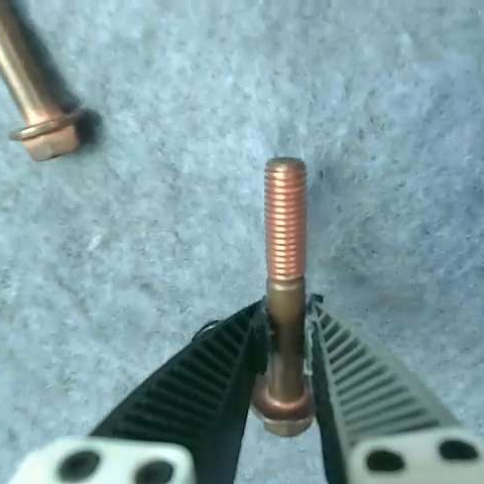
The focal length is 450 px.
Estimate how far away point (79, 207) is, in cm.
15.0
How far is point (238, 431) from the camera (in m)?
0.104
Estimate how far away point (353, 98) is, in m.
0.132
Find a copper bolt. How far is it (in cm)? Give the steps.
Position in the image: (283, 403)
Endpoints: (283, 158), (283, 436)
Size in the image = 436 − 158 = 278 px
Actual size ≈ 7.7 cm
Distance = focal length × actual size ÷ size in the image = 450 × 7.7 ÷ 278 = 12.5 cm
